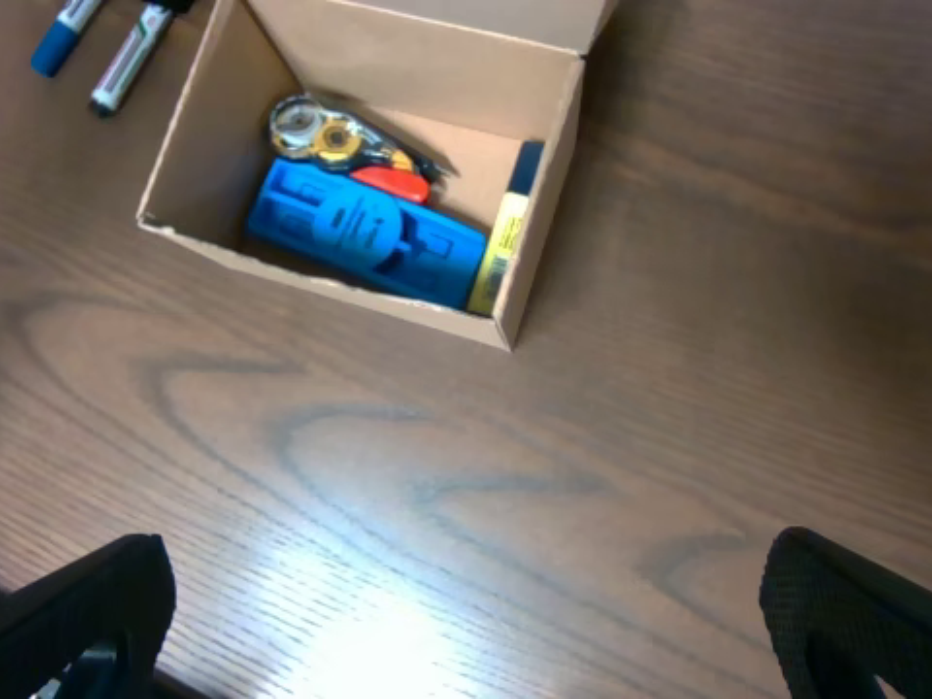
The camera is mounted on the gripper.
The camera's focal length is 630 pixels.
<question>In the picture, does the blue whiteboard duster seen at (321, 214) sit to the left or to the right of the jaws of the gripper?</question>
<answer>left</answer>
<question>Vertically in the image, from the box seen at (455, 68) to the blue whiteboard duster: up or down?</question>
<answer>down</answer>
